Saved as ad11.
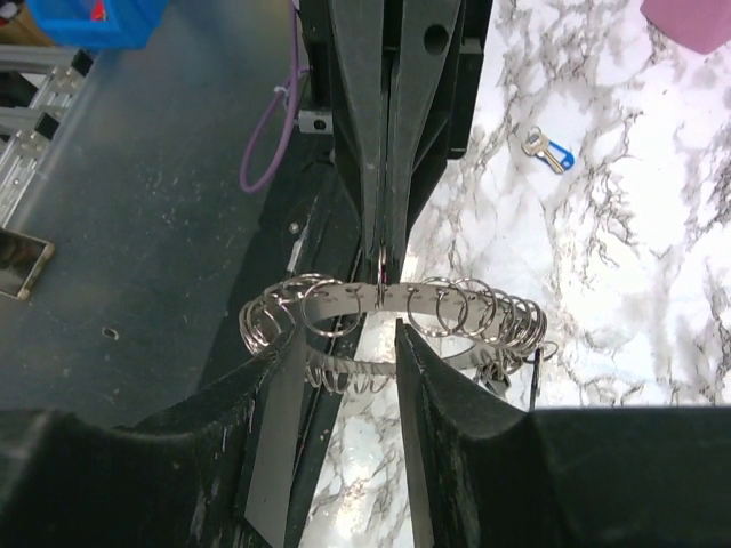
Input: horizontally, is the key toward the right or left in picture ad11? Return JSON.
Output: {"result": "right"}
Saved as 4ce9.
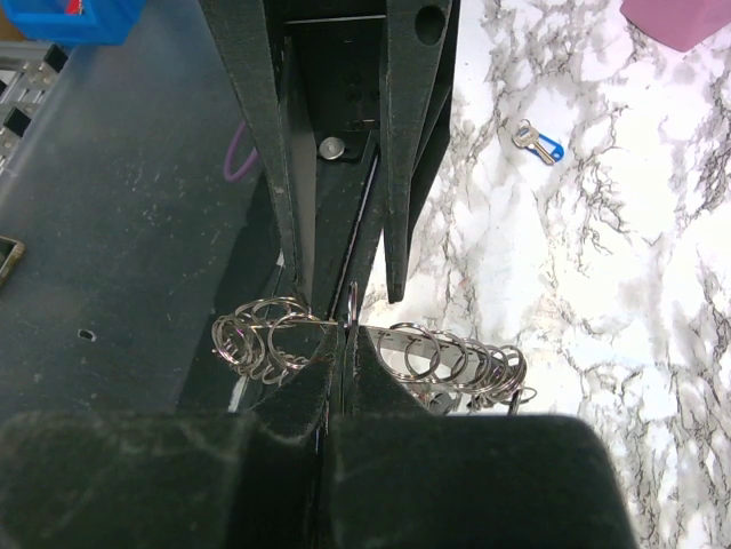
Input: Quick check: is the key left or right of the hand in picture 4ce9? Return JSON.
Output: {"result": "right"}
